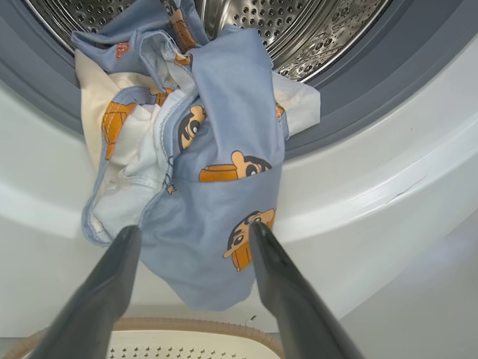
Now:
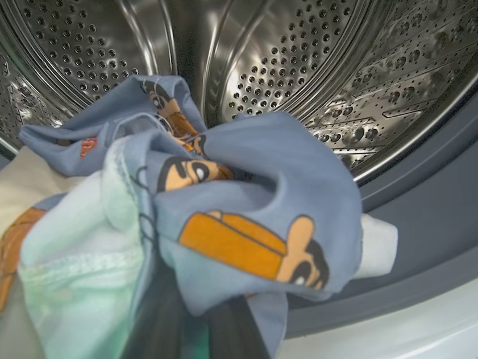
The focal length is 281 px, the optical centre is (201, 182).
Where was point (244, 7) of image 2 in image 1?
out of view
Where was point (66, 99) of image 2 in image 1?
hidden
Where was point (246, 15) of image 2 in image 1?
out of view
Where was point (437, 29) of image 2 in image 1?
out of view
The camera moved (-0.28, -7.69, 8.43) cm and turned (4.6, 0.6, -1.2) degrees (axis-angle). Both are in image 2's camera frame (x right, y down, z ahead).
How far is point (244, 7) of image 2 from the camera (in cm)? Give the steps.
Same point in image 1: out of view, so can't triangulate
Estimated depth ≈ 32.6 cm
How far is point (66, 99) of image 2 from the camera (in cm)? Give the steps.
Same point in image 1: hidden, so can't triangulate
Estimated depth ≈ 39.4 cm
